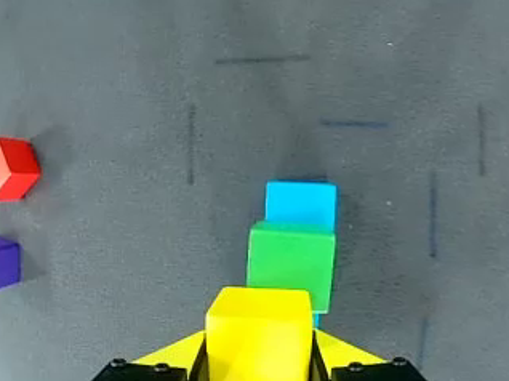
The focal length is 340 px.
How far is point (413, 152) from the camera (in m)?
0.17
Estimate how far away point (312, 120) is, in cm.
17.0
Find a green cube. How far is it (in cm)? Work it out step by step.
Location: (287, 255)
Opposite edges: (248, 261), (331, 270)
Span in pixels = sqrt((331 - 248)^2 + (270 - 261)^2) = 83 px
Actual span ≈ 2.9 cm
Distance = focal length * actual span / span in pixels = 340 * 2.9 / 83 = 11.9 cm
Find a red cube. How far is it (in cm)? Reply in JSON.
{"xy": [10, 168], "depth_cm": 15.9}
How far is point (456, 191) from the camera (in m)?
0.17
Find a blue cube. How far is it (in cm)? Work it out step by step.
Location: (290, 200)
Opposite edges: (267, 204), (335, 207)
Span in pixels = sqrt((335 - 267)^2 + (207 - 204)^2) = 68 px
Actual span ≈ 2.9 cm
Distance = focal length * actual span / span in pixels = 340 * 2.9 / 68 = 14.5 cm
